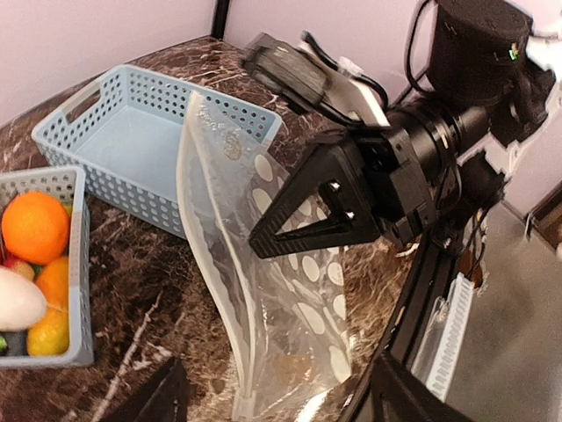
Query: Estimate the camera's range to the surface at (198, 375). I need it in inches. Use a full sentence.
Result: The distance from the camera to the surface at (198, 375) is 10.6 in.
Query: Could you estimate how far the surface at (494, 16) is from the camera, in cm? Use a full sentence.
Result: The range from the camera to the surface at (494, 16) is 11.3 cm.
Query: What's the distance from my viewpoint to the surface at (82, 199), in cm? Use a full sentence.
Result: Relative to the camera, the surface at (82, 199) sits at a depth of 26.2 cm.
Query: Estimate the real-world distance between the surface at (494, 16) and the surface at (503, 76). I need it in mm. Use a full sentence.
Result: The vector from the surface at (494, 16) to the surface at (503, 76) has a length of 36 mm.
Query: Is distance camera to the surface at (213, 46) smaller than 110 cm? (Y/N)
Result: Y
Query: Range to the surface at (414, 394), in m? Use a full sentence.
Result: The depth of the surface at (414, 394) is 0.062 m.
